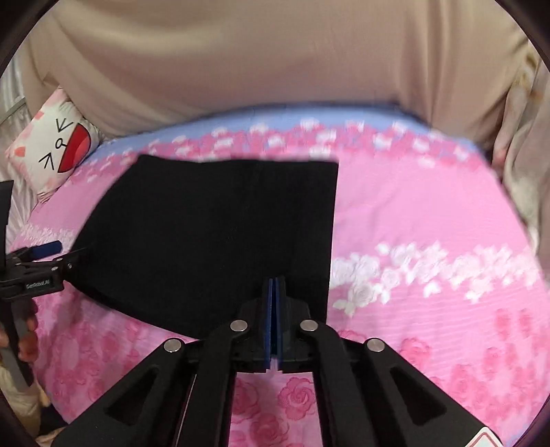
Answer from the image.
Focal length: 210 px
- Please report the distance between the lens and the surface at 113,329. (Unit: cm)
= 16.5
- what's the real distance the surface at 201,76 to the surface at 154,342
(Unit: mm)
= 471
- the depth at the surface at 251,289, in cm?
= 16.4
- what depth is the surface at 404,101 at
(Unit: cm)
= 36.1
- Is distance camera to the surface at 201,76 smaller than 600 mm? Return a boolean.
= True
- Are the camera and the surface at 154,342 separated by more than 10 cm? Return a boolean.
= True
